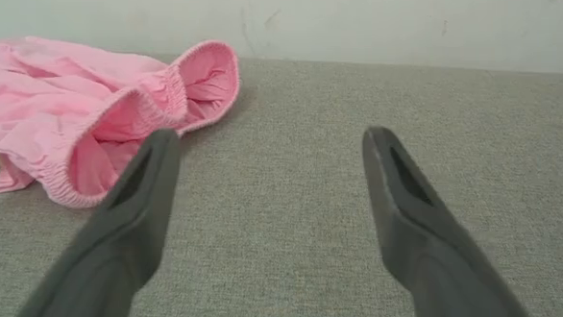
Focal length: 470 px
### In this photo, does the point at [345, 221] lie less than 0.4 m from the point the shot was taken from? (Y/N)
Y

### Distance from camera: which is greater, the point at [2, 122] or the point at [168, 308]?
The point at [2, 122]

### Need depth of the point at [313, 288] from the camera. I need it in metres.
0.265 m

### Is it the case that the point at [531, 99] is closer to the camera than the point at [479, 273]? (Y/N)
N

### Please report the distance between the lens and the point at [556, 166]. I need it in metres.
0.342 m

